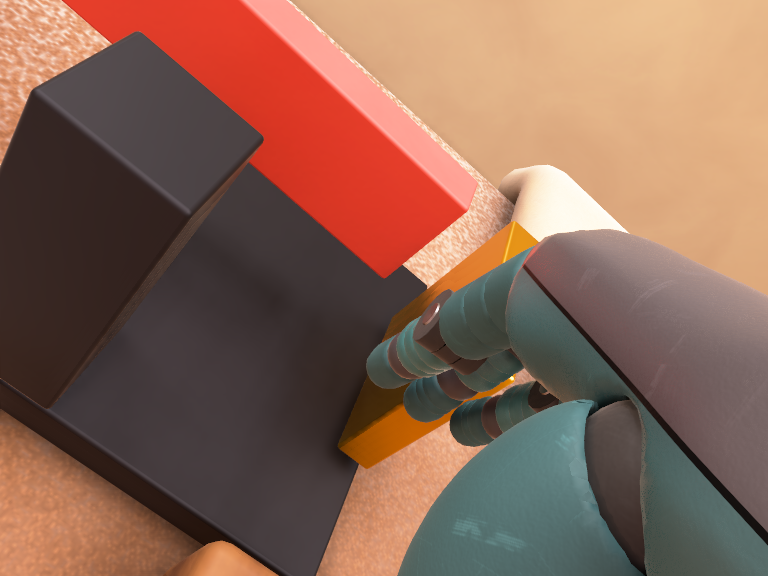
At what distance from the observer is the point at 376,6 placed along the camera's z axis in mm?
2112

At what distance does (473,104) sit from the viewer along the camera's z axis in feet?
7.258

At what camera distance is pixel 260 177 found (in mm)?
409

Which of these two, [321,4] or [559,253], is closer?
[559,253]

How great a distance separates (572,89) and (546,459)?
2182 mm

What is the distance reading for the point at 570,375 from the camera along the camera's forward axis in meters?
0.099

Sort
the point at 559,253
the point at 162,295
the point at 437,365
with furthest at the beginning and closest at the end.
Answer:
1. the point at 162,295
2. the point at 437,365
3. the point at 559,253

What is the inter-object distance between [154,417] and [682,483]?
25.7cm

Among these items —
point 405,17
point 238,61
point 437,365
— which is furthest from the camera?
point 405,17

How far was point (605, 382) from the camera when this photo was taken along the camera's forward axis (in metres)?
0.089

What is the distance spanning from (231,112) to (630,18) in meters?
2.000

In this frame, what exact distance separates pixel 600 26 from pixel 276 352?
192.2 centimetres

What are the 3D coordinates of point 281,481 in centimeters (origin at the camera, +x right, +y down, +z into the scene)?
(-4.6, 8.7, 30.9)

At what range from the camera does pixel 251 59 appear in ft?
0.916

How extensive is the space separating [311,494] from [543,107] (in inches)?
79.75

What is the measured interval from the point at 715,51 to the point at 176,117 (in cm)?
208.0

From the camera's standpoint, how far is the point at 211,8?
10.67 inches

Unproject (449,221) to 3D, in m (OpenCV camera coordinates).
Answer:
(0.029, -0.029, 0.299)

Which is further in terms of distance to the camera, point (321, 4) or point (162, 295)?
point (321, 4)

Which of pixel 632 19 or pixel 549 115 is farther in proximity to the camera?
pixel 549 115

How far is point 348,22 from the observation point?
7.108 feet

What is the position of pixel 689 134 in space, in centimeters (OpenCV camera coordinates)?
(92.5, -46.5, 207.8)

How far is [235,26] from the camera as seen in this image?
0.273m
